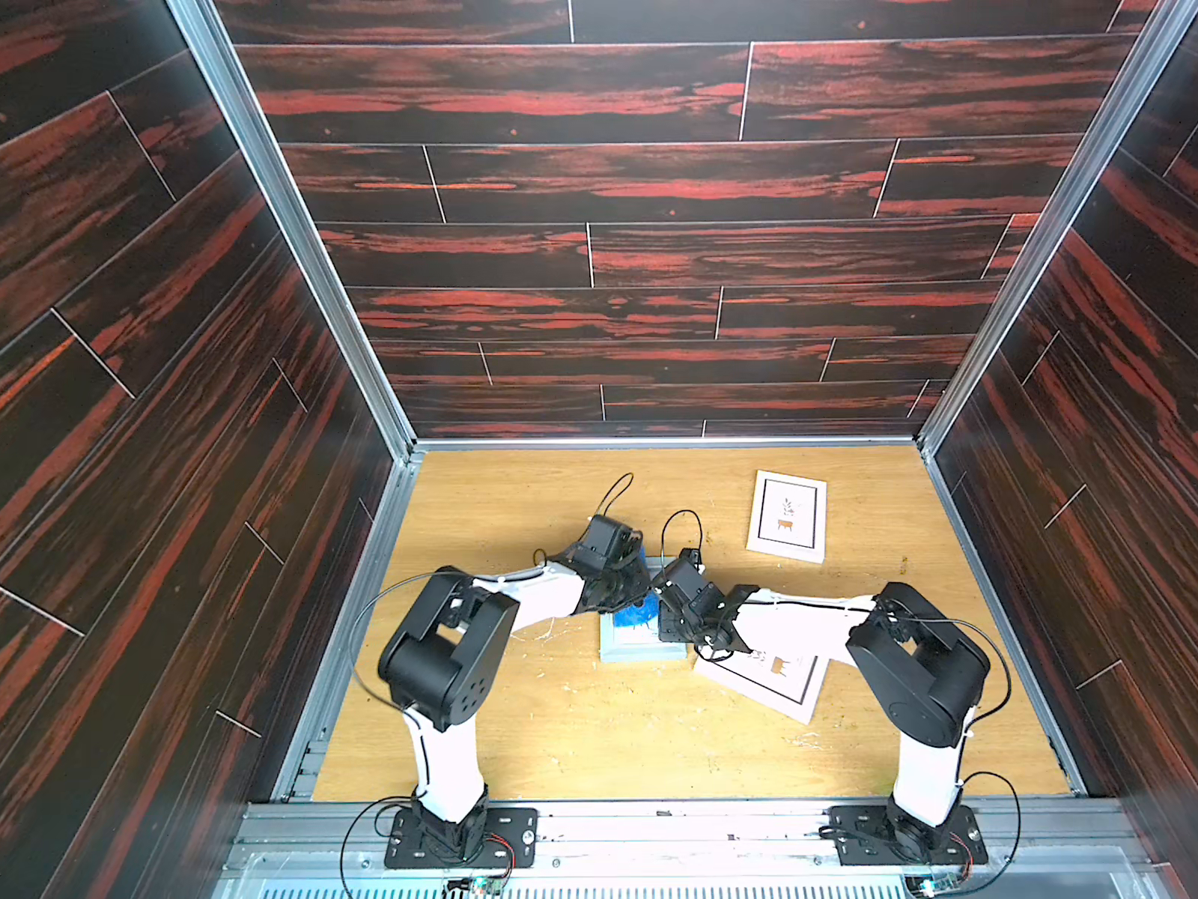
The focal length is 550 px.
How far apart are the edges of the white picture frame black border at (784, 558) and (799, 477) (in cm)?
18.3
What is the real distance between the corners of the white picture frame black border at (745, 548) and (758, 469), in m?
0.194
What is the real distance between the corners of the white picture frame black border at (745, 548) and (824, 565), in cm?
14.9
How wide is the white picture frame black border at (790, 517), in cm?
15.4
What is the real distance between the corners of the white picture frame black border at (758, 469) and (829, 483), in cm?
14.5
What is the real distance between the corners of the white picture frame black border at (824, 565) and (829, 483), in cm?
19.1
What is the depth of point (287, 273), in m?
0.876
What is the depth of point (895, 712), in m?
0.511
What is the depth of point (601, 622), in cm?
93.8
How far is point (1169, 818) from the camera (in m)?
0.705
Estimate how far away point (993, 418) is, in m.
1.039
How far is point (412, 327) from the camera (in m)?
1.018
